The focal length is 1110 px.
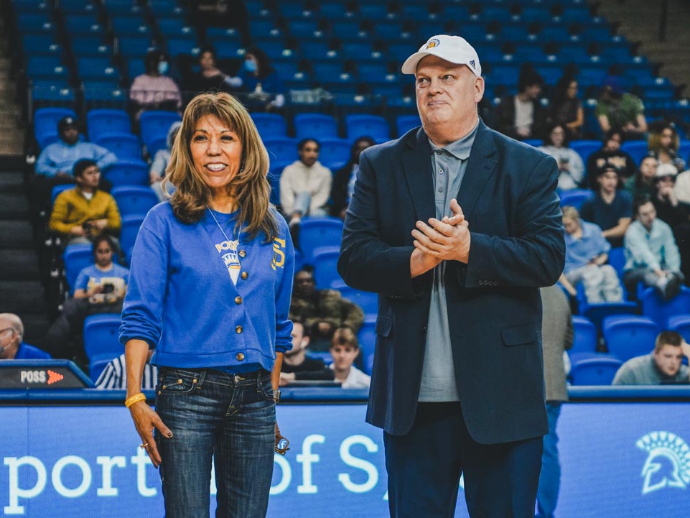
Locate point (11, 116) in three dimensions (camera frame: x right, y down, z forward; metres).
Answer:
(-3.68, -1.57, 12.25)

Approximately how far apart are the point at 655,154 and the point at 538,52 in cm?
389

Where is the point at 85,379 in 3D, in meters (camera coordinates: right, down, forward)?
(-1.13, 0.52, 4.83)

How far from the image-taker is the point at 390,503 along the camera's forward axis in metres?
3.22

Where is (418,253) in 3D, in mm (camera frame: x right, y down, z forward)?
(199, -14, 3035)

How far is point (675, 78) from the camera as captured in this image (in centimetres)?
1593

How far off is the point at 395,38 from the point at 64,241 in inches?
264

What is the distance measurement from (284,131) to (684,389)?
7.26 meters

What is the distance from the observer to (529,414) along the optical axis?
3104 millimetres

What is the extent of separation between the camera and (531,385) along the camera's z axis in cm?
313

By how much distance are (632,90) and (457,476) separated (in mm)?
10677

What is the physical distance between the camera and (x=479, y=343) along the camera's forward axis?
3.09 metres

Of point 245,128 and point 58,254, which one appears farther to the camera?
point 58,254

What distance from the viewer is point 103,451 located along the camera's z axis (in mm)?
4726

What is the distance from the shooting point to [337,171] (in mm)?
10367

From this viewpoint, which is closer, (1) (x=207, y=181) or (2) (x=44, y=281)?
(1) (x=207, y=181)

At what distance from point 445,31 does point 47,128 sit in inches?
235

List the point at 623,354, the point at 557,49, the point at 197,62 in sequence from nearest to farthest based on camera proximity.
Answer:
the point at 623,354, the point at 197,62, the point at 557,49

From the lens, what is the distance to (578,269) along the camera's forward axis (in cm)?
945

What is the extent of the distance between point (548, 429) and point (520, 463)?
0.41ft

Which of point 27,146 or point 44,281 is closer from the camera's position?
point 44,281

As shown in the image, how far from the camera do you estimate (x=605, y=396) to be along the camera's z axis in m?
5.08

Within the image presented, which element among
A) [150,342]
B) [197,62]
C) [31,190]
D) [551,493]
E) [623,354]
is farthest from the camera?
[197,62]
